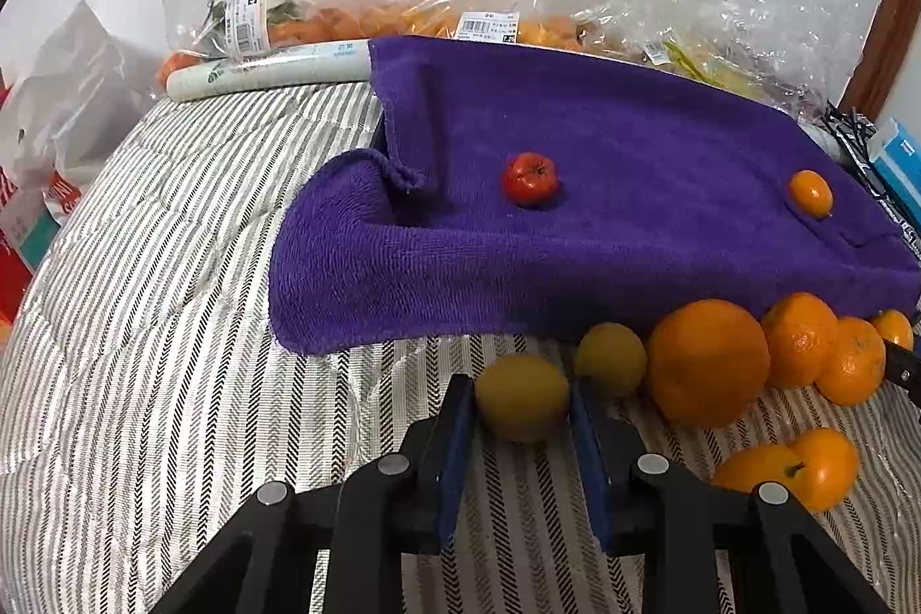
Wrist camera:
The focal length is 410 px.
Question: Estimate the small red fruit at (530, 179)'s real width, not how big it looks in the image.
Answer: 1.0 in.

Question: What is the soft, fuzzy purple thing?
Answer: It is a purple towel.

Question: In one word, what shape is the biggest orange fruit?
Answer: Round

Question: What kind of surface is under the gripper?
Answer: A striped quilted cloth

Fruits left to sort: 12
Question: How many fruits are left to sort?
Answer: There are 12 fruits left to sort.

